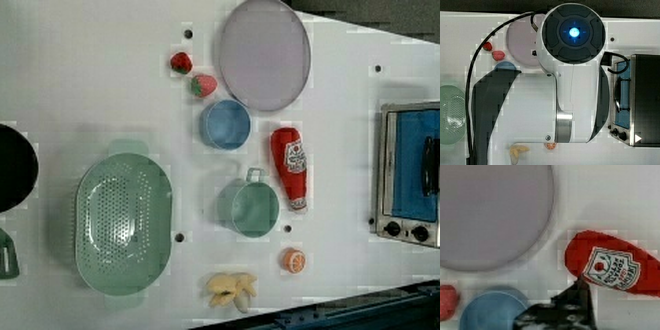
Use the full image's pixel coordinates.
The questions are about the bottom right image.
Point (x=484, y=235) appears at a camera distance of 0.554 m.
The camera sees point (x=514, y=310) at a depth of 0.544 m.
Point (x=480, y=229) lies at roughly 0.554 m from the camera.
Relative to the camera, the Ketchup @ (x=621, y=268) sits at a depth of 0.517 m.
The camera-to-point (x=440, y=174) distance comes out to 0.547 m.
